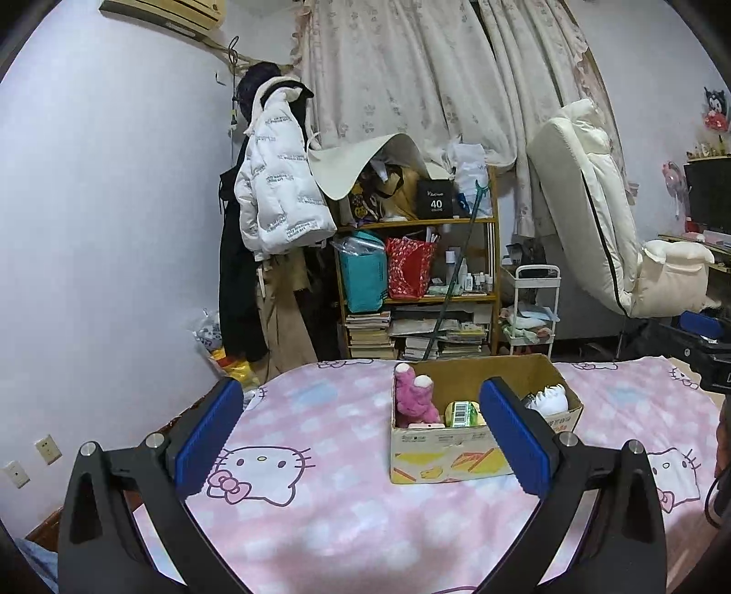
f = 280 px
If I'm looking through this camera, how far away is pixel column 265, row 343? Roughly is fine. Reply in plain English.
117 centimetres, roughly.
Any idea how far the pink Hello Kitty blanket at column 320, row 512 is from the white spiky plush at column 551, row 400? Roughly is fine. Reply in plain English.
About 31 centimetres.
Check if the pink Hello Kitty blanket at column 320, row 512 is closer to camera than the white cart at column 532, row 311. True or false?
True.
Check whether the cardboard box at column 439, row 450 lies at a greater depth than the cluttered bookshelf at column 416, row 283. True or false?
False.
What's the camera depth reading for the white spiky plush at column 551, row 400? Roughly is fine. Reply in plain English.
Maybe 27 centimetres.
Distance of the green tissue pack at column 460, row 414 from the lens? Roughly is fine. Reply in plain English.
Depth: 32 centimetres.
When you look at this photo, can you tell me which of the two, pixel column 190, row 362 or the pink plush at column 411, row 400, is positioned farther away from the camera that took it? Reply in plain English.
That's pixel column 190, row 362.
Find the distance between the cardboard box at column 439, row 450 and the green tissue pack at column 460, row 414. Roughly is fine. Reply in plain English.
The distance is about 6 centimetres.
